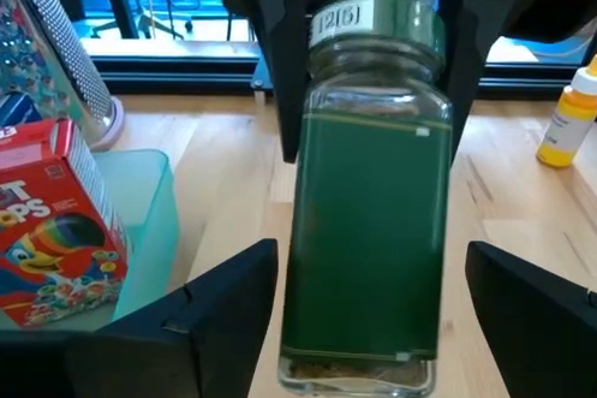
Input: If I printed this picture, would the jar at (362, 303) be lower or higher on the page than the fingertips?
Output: Lower
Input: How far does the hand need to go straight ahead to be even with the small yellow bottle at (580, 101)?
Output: 25.8 centimetres
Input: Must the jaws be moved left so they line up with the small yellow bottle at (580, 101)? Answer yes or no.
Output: No
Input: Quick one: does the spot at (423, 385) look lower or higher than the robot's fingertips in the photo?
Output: Lower
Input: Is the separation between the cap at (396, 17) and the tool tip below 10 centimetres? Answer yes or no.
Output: Yes
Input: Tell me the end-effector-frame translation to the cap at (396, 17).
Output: 0.7 centimetres right, 6.3 centimetres up, 1.8 centimetres forward
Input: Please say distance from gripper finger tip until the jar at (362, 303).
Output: 1.6 centimetres
